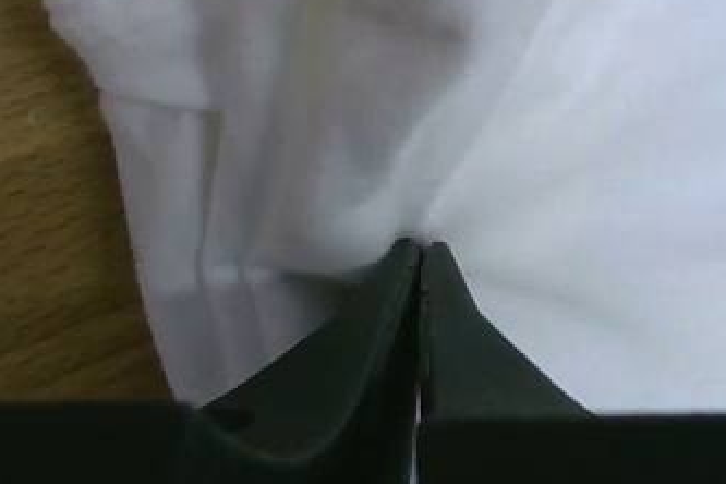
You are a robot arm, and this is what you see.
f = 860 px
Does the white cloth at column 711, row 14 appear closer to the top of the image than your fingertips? yes
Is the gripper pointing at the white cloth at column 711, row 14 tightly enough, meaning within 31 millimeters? no
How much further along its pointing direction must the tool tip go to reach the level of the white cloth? 49 millimeters
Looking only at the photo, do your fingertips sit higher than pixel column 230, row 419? yes
